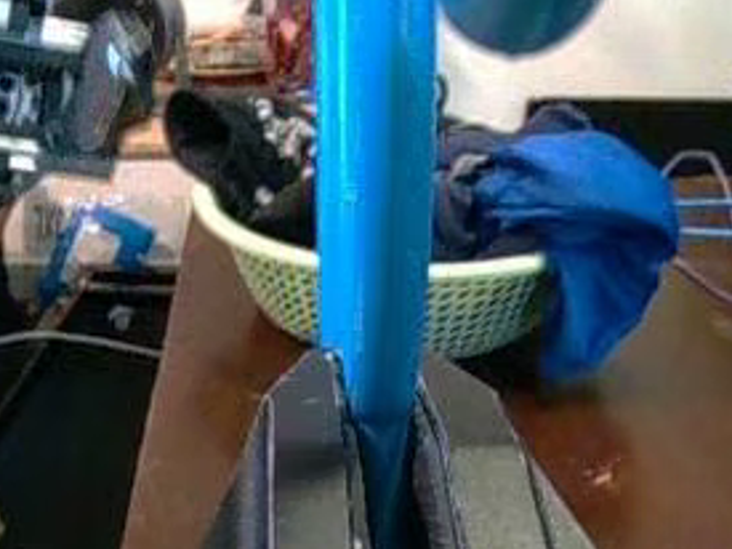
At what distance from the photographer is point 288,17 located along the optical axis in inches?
45.42

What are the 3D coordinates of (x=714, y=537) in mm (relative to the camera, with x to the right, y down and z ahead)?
(152, 115, 493)

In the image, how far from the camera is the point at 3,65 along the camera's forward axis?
25.9cm

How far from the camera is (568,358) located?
63.5 cm

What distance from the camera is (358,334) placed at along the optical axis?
0.088 metres

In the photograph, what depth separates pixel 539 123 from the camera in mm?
704

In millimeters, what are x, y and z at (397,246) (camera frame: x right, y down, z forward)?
(2, -2, 83)

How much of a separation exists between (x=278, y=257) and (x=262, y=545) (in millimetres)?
552

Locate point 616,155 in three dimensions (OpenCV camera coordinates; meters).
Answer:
(0.148, -0.072, 0.657)

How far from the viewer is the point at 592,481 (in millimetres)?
538

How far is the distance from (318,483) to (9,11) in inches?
8.28

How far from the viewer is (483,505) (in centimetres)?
8.2

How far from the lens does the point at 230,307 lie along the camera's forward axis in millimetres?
709

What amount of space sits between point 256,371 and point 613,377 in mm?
206

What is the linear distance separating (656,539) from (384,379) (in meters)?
0.435

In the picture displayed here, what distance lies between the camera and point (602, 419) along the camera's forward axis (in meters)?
0.592

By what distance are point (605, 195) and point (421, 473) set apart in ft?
1.849
